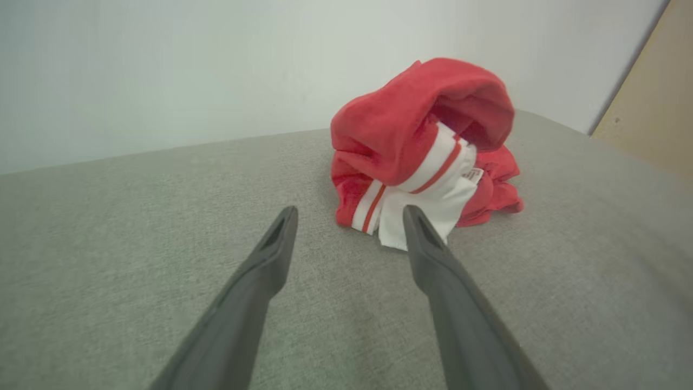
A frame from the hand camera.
- Pick the farther one: pixel 249,144 or pixel 451,362.
- pixel 249,144
- Pick the farther one: pixel 250,33 or pixel 372,189.
- pixel 250,33
- Distance of pixel 214,50 relative to pixel 63,162, in inches?
- 11.7 inches
- Range to pixel 63,162, in inches?
- 15.2 inches
